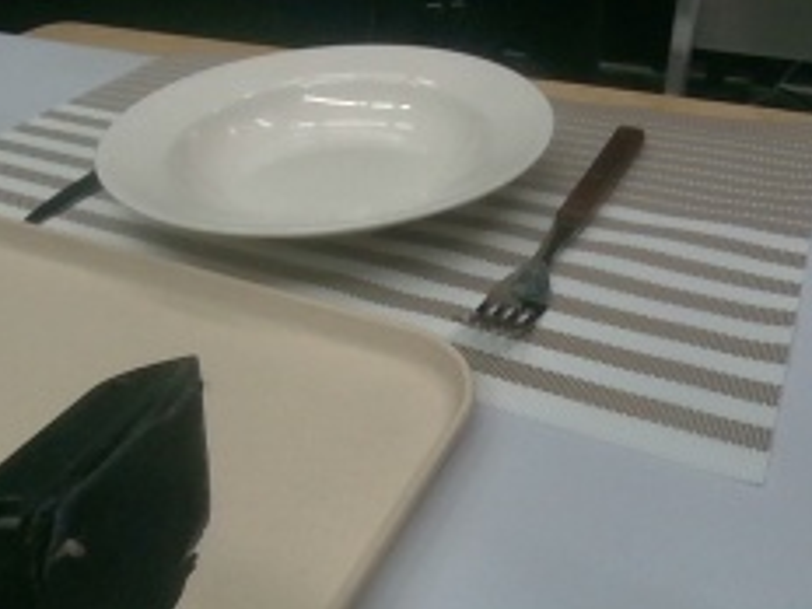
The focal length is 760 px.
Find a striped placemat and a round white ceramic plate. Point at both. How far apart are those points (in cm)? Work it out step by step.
Striped placemat: pixel (649, 362), depth ≈ 27.1 cm
Round white ceramic plate: pixel (344, 138), depth ≈ 40.8 cm
Gap in the image plane ≈ 17.3 cm
Depth gap = 40.8 - 27.1 = 13.7 cm
Distance = √(gap in the image plane² + depth gap²) = √(17.3² + 13.7²) = 22.1 cm
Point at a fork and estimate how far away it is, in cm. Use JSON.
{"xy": [516, 302], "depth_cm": 29.8}
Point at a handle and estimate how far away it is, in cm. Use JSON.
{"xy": [593, 190], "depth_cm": 35.4}
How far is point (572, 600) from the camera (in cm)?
19.9
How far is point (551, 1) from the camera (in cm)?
183.6
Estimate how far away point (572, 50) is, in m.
1.850
